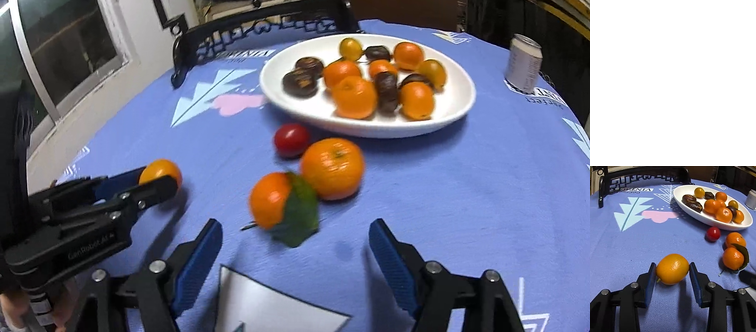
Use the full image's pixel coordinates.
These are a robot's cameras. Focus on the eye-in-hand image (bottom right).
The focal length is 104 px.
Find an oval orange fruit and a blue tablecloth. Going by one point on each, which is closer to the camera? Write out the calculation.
Oval orange fruit: at (672, 269), depth ≈ 10.9 cm
Blue tablecloth: at (607, 238), depth ≈ 17.5 cm
Compare the depths: 10.9 < 17.5
Closer: oval orange fruit
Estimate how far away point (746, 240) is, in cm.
22.0
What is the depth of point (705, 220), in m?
0.203
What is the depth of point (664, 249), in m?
0.175
